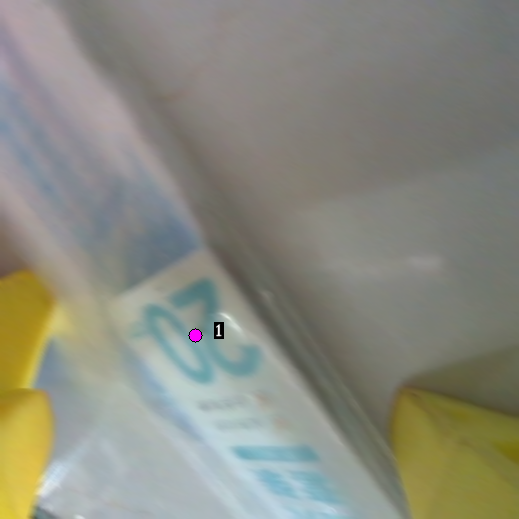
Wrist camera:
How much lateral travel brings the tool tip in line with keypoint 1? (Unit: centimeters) Left by 0.7 cm.
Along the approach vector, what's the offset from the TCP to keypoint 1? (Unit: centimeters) 2.9 cm.
